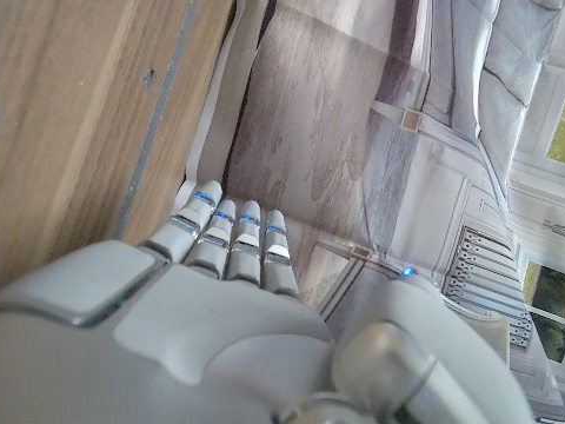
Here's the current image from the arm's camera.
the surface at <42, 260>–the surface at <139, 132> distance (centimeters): 11
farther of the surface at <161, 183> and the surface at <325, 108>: surface at <325, 108>
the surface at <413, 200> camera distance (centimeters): 36
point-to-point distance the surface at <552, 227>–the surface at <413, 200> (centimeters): 41
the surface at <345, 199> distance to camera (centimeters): 35
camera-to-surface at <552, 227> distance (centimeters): 52
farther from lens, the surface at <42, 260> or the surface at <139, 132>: surface at <139, 132>
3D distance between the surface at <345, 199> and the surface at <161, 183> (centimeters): 23
